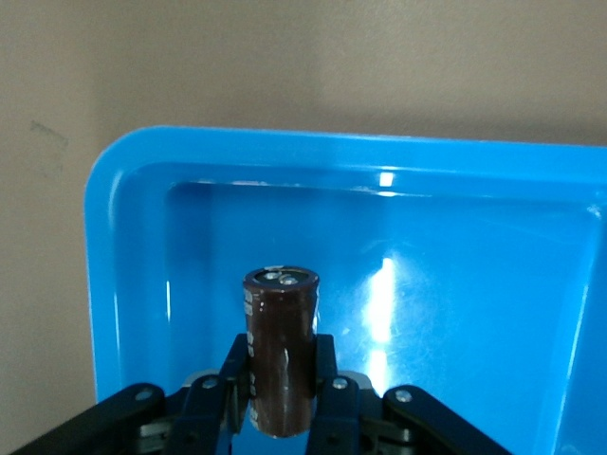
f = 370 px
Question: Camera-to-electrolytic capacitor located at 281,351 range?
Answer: The distance from the camera to the electrolytic capacitor located at 281,351 is 13.4 centimetres.

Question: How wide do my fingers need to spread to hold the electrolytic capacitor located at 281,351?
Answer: Edge to edge, the electrolytic capacitor located at 281,351 spans 2.5 centimetres.

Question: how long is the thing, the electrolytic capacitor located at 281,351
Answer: The span of the electrolytic capacitor located at 281,351 along its longest direction is 6.5 centimetres.

